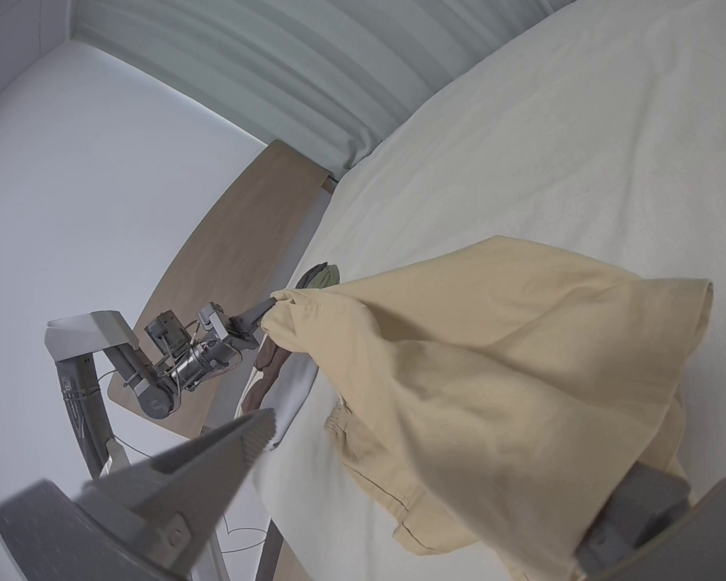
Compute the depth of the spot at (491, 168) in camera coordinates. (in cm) approximately 32.3 cm
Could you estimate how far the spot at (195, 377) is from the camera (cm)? approximately 36.5 cm
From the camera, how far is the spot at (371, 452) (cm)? approximately 25.4 cm
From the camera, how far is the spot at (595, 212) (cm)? approximately 16.0 cm
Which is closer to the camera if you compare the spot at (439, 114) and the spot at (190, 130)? the spot at (439, 114)
